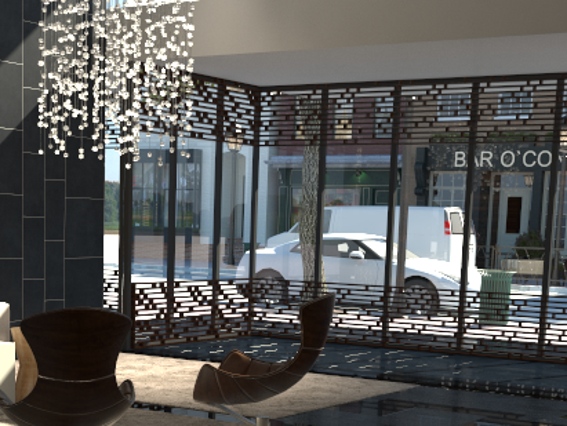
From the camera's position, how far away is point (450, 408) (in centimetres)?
860

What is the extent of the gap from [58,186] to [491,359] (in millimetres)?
4644

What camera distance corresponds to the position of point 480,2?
10.0m

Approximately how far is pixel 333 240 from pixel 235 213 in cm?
116

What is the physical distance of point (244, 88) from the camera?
13476 millimetres

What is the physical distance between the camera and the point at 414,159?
12.8 m

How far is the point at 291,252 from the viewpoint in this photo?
44.5 ft

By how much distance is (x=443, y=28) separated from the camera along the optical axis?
10167 mm

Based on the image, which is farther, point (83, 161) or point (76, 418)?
point (83, 161)

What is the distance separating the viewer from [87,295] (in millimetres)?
11397

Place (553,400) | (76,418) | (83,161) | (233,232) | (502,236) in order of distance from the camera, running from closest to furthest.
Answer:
1. (76,418)
2. (553,400)
3. (83,161)
4. (502,236)
5. (233,232)

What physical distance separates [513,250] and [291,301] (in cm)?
266

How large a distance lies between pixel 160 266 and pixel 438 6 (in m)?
3.99

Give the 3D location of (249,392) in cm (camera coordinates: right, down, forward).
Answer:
(-19, 98, 650)

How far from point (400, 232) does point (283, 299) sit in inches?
62.5

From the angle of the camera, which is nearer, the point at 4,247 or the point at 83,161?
the point at 4,247

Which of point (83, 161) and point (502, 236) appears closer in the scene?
point (83, 161)

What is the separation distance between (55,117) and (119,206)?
2125mm

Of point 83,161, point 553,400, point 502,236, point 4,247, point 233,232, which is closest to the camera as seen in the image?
point 553,400

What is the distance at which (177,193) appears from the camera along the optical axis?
1261 centimetres

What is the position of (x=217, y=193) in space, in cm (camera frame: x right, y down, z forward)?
(-73, -19, 1317)

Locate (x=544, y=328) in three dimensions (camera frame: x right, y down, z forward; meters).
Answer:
(2.58, 1.16, 11.93)

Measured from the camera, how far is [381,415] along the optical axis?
817cm
